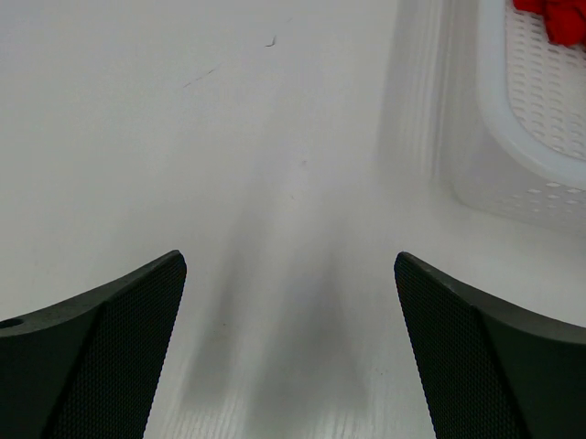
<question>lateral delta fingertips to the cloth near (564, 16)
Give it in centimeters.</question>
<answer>right by 22.8 cm</answer>
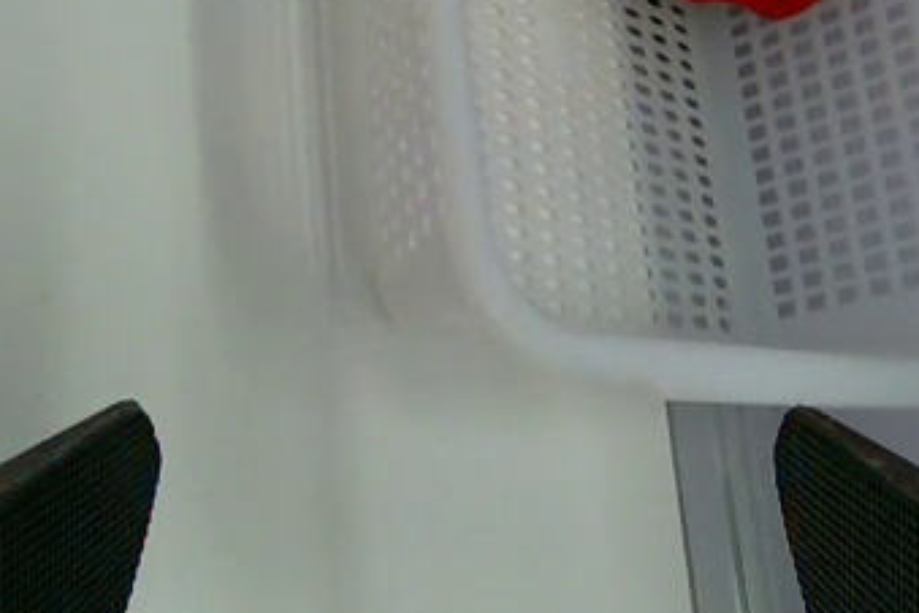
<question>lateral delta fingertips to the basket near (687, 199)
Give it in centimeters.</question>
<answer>right by 9.2 cm</answer>
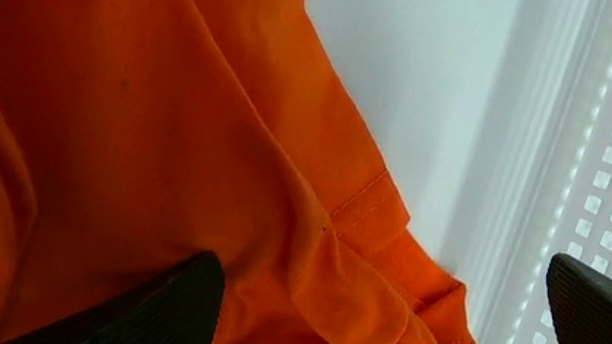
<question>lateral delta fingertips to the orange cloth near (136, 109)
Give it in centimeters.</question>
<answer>left by 5.2 cm</answer>
